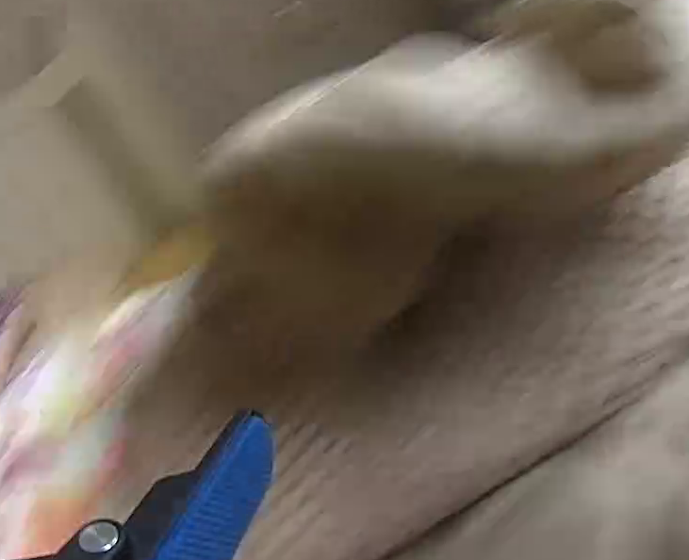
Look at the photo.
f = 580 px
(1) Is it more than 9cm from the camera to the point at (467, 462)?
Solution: yep
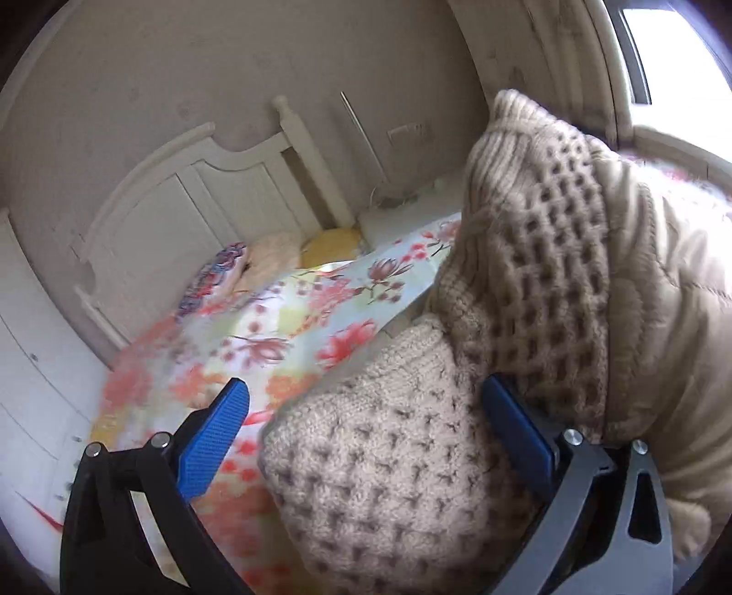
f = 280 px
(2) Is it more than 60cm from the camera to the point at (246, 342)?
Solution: nope
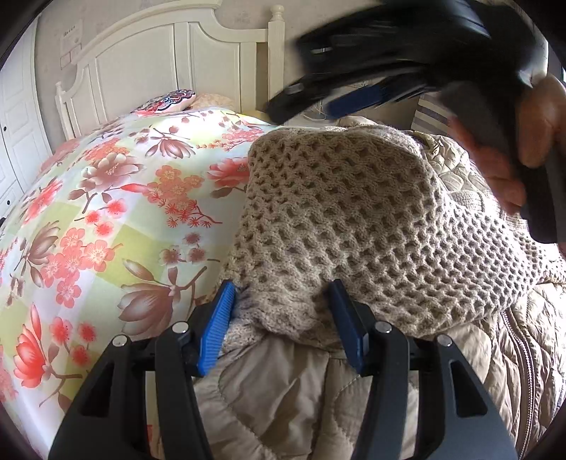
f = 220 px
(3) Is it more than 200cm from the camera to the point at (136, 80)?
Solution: nope
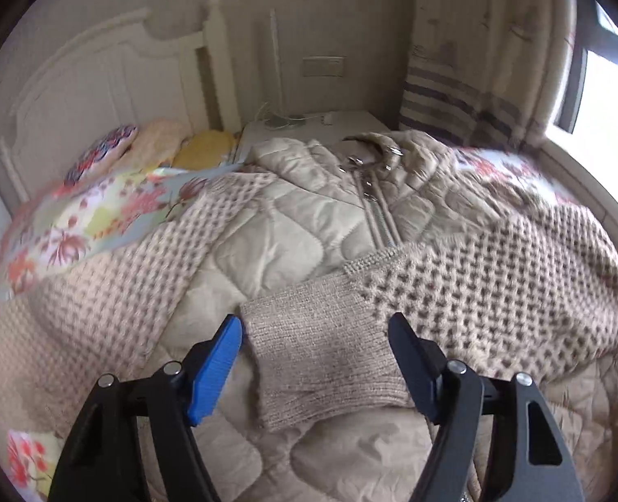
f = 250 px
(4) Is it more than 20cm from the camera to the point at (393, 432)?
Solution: nope
